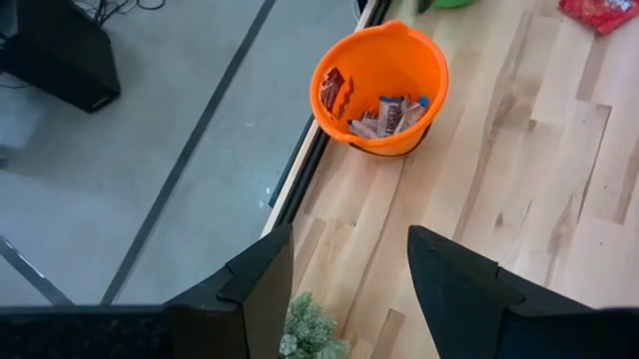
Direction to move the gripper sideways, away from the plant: right.
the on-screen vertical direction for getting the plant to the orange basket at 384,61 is up
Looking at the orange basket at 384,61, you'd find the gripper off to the left in this shot.
